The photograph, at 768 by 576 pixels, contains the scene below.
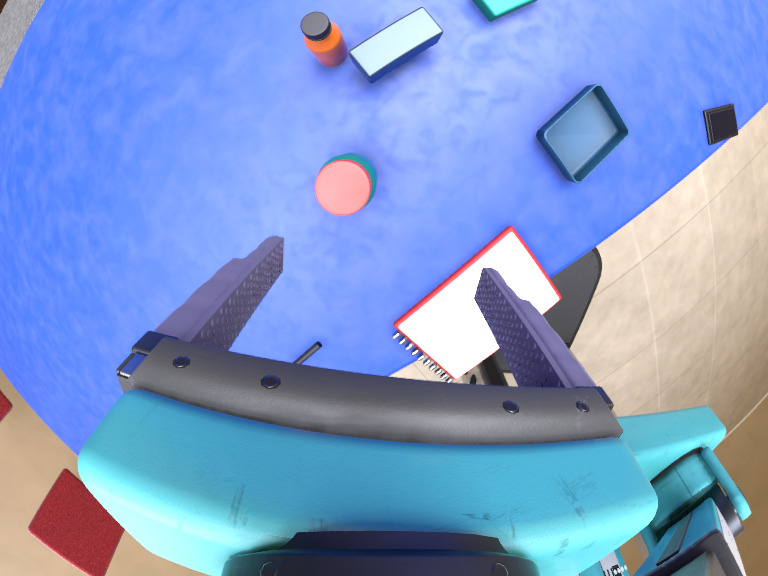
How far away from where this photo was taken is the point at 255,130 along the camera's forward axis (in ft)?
1.23

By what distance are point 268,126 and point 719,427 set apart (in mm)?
907

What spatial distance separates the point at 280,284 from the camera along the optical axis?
471mm

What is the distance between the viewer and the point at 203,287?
0.12 m

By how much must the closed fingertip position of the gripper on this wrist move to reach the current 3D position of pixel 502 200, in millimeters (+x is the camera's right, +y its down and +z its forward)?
(164, -108, 209)

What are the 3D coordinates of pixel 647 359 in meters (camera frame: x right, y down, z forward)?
(1.601, 0.435, 1.498)

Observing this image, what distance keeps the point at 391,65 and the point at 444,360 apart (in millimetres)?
427

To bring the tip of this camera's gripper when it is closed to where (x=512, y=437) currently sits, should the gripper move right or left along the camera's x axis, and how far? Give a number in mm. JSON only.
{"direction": "right", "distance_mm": 30}

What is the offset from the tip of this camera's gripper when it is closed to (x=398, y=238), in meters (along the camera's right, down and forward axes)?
(0.021, -0.055, 0.234)

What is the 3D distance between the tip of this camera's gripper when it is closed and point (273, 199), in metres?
0.28

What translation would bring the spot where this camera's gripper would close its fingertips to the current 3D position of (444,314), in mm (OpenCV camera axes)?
(90, 52, 267)

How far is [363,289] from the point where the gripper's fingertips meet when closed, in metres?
0.27

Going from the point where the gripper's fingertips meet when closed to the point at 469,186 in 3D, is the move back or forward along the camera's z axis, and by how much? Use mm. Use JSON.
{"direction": "forward", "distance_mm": 202}

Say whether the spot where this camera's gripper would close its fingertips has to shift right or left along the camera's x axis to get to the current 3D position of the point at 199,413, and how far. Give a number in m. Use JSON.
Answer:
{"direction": "left", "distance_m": 0.037}

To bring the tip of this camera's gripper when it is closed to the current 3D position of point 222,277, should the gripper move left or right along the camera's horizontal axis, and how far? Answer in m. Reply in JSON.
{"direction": "left", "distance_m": 0.072}

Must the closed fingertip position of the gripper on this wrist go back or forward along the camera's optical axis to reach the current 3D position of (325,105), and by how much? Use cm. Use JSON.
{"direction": "forward", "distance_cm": 15.7}

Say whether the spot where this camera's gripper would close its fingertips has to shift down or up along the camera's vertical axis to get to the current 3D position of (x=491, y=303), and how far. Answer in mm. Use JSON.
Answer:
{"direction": "down", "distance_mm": 22}

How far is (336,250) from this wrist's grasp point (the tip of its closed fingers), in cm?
25.3

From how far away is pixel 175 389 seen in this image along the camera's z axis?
0.06 m

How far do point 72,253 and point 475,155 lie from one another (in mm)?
755
